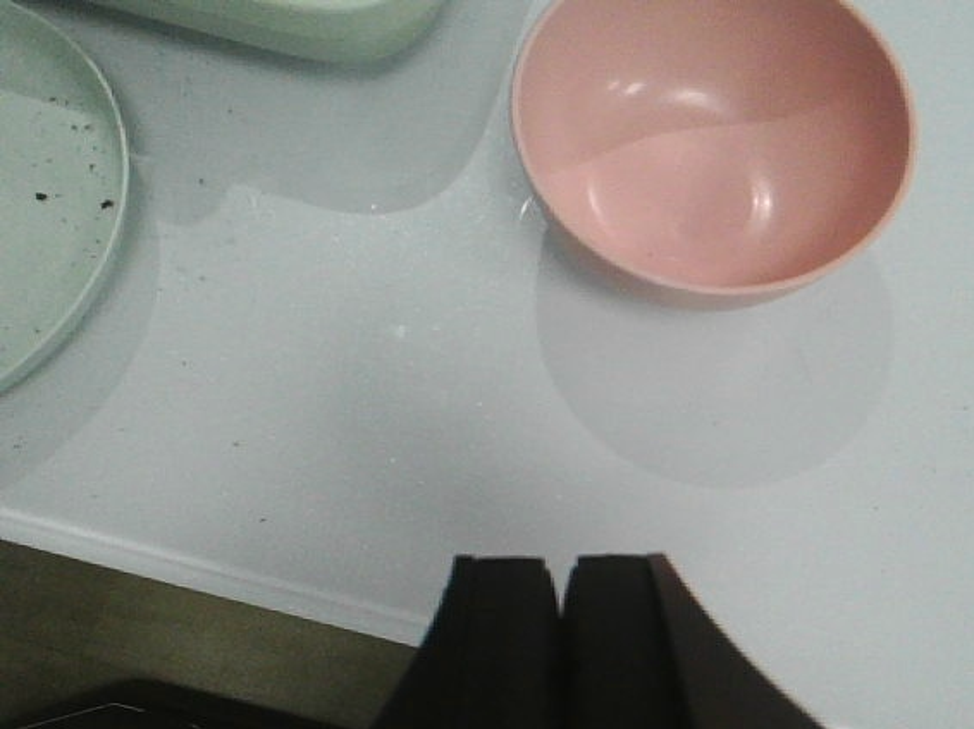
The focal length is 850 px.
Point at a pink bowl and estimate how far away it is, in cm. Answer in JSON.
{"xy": [713, 145], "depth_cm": 32.5}
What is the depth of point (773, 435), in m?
0.313
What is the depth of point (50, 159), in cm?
32.6
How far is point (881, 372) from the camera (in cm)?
32.2
